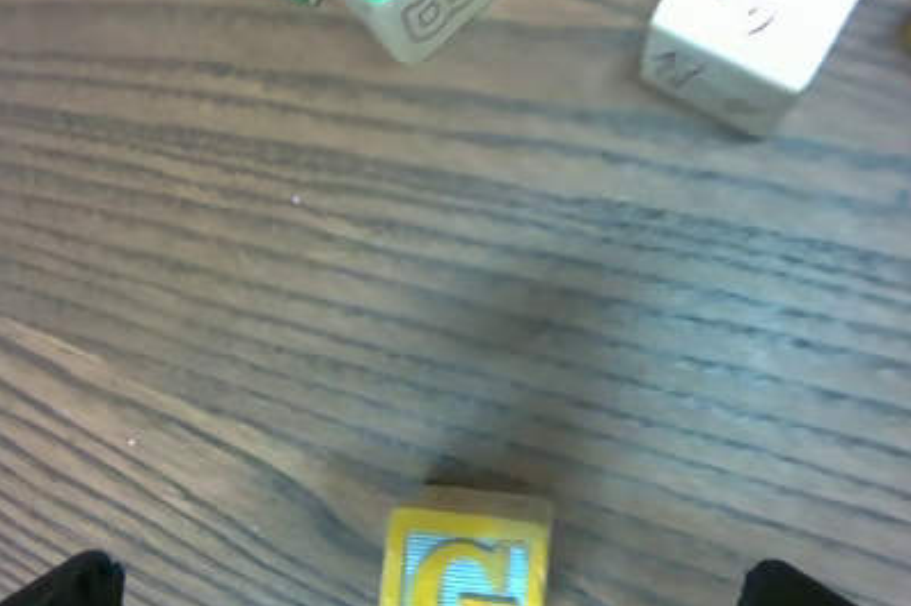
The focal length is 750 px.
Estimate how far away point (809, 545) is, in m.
0.153
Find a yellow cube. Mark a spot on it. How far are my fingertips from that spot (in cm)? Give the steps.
Where the fingertips would meet: pixel (446, 596), depth ≈ 9.5 cm
Yellow cube: pixel (463, 586), depth ≈ 13.4 cm
Ahead = object depth - fingertip depth = 13.4 - 9.5 = 3.9 cm
Right of the fingertips ≈ 0.3 cm
Down from the fingertips ≈ 1.3 cm
Distance = √(ahead² + right² + down²) = √(3.9² + 0.3² + 1.3²) = 4.1 cm
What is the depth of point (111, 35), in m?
0.190
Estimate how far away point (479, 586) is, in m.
0.133
